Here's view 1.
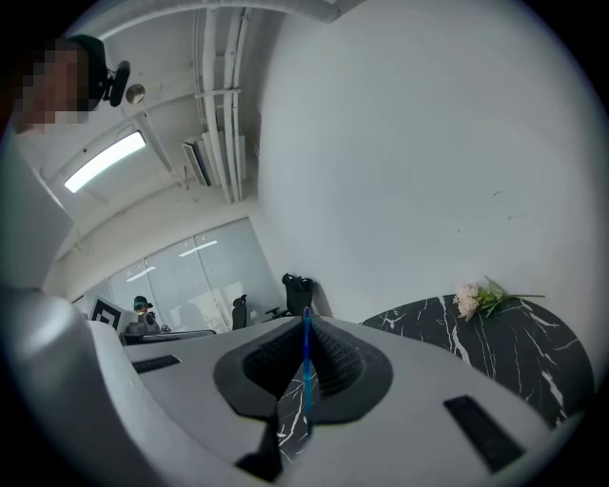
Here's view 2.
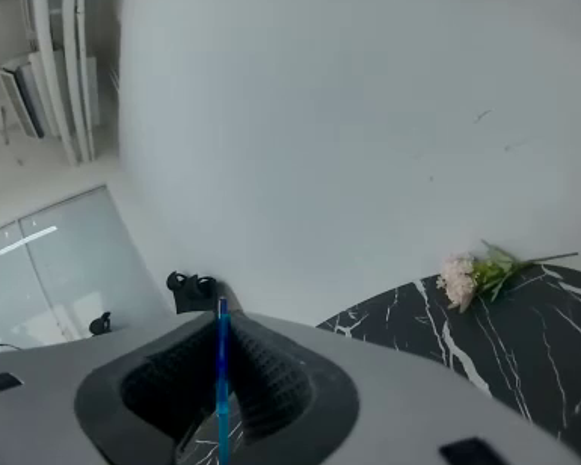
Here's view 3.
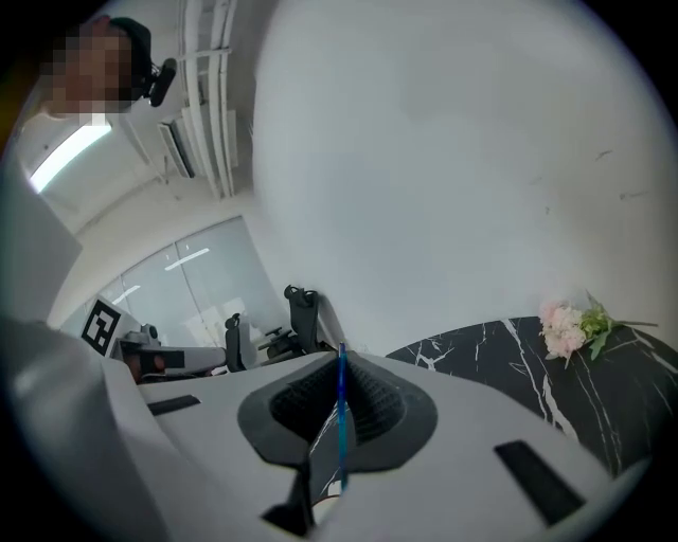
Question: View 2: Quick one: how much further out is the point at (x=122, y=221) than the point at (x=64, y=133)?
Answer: 0.8 m.

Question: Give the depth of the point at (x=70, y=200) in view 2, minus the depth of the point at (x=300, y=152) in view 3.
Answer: 1.1 m.

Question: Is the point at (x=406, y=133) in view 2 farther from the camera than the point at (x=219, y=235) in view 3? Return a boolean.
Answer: False

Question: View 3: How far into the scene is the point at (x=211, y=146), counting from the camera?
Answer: 1.3 m.

